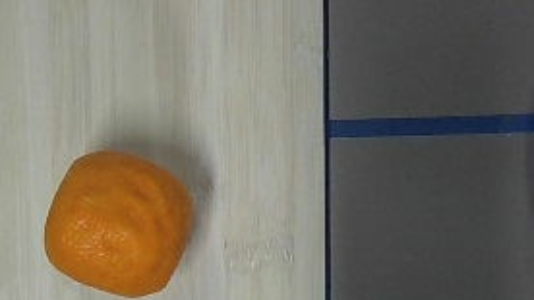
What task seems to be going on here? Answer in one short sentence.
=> The robot may be getting ready to pick up the piece of fruit.
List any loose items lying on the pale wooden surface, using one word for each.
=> Orange
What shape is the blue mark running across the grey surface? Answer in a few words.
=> A long, straight strip
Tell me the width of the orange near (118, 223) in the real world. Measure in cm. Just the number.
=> 7.0
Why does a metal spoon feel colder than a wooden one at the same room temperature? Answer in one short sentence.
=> Metal conducts heat away from your hand faster than wood does.
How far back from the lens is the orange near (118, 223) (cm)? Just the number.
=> 43.0
